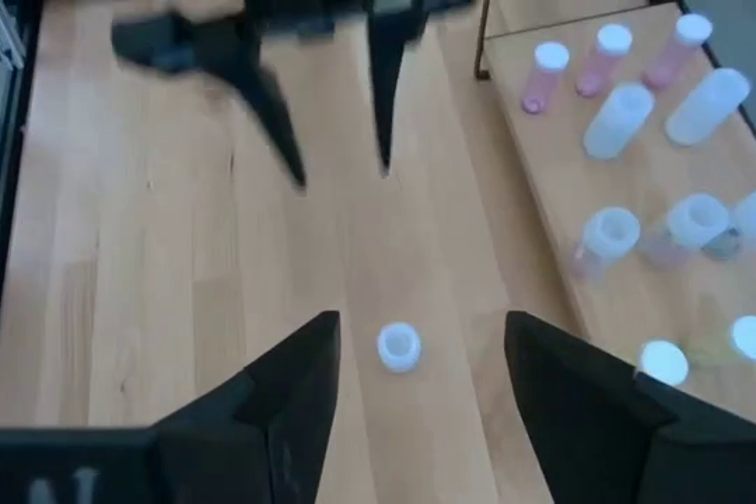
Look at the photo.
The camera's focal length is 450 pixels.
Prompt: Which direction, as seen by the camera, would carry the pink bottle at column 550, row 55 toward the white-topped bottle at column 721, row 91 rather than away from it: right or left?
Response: Right.

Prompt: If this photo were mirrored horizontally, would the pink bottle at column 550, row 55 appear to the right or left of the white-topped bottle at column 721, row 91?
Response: Right.

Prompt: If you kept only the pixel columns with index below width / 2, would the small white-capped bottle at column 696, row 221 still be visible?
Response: No.

